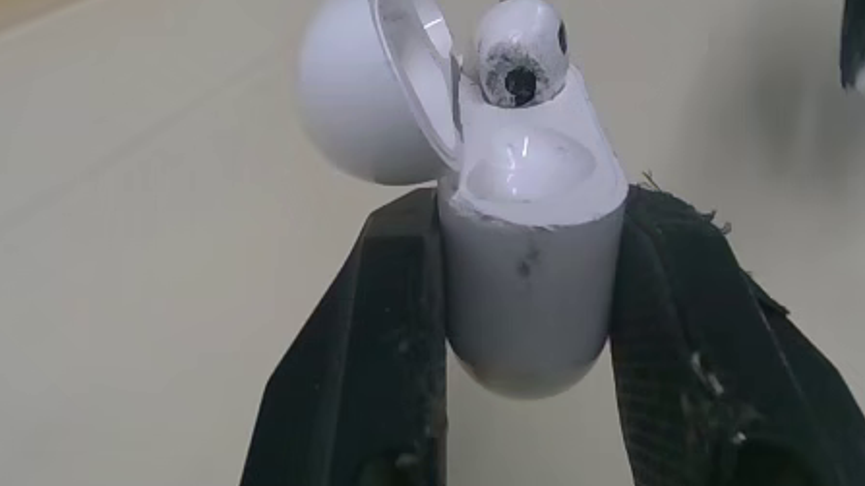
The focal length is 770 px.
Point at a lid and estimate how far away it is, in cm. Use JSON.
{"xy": [376, 70], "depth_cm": 7.7}
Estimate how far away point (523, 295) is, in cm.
7.7
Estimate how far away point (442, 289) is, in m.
0.077
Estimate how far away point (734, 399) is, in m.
0.061
